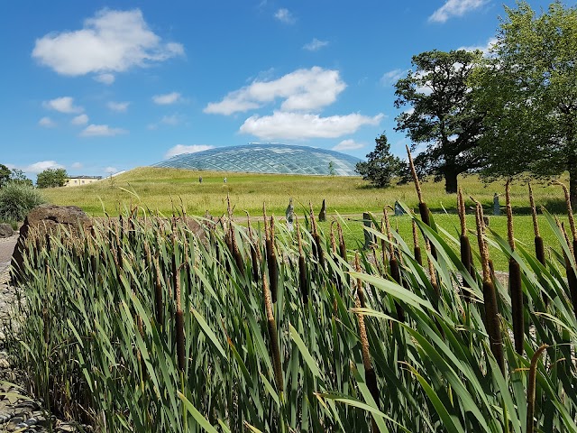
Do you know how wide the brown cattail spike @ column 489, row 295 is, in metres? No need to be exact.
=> Just about 0.02 metres.
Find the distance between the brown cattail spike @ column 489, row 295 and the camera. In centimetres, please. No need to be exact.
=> The camera is 109 centimetres from the brown cattail spike @ column 489, row 295.
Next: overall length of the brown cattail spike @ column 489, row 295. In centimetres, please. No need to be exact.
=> It's 33 centimetres long.
